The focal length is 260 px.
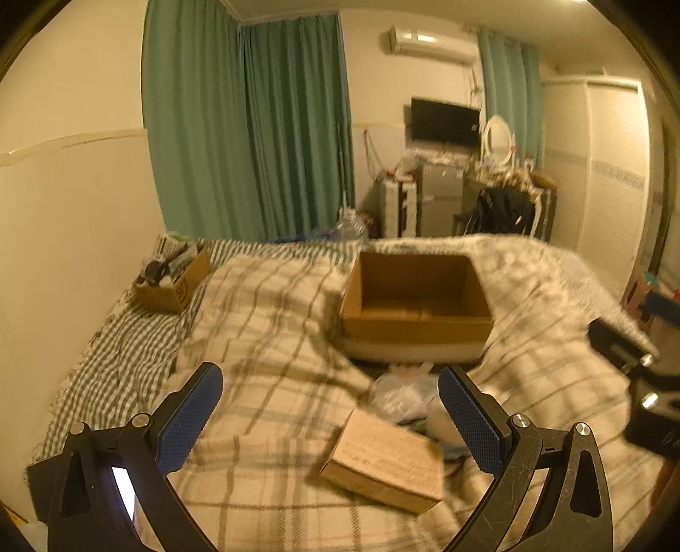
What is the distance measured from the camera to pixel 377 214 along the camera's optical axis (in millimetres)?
2437

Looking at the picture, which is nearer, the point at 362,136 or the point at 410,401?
the point at 410,401

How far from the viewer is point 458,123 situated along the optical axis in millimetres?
1899

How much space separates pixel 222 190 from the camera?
5.012ft

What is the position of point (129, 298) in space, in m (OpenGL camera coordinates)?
(-0.577, -0.023, -0.593)

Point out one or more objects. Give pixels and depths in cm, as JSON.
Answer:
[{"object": "plaid blanket", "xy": [264, 322], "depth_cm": 42.7}]

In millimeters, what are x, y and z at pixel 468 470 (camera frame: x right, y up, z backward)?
(137, -178, -186)

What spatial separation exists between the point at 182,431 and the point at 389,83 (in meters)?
2.679

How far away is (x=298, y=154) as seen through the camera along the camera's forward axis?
7.206ft

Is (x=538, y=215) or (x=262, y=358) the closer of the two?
(x=262, y=358)

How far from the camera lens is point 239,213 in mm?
1848

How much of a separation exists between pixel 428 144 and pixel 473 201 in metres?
0.684

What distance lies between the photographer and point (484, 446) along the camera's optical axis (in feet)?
0.209

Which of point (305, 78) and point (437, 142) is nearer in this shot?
point (305, 78)

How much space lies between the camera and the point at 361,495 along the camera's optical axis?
172 millimetres

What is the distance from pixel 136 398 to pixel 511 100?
11.129 feet

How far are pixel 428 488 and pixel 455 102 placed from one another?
111.22 inches

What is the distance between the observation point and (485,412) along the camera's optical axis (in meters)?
0.069
